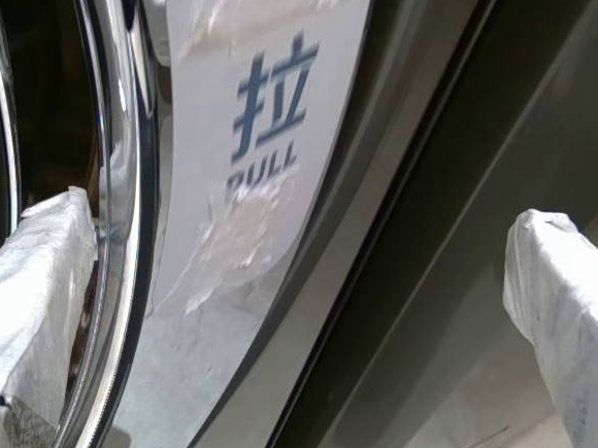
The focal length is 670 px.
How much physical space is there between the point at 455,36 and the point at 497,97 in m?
0.027

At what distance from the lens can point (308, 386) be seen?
391 millimetres

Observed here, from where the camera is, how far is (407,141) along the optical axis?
0.261 metres

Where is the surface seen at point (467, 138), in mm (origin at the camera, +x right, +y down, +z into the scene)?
(62, -32, 255)

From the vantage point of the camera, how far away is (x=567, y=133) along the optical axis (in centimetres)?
25.9

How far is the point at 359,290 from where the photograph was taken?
1.051ft

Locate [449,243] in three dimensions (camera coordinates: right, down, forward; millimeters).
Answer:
(63, 8, 290)

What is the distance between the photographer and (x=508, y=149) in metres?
0.256

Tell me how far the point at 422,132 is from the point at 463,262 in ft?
0.235

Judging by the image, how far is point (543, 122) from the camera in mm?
250

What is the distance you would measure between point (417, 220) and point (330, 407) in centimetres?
15.8

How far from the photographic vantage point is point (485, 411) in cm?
50.7

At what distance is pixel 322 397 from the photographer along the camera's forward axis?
1.281ft

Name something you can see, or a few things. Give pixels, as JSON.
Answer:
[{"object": "label", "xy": [265, 110]}]
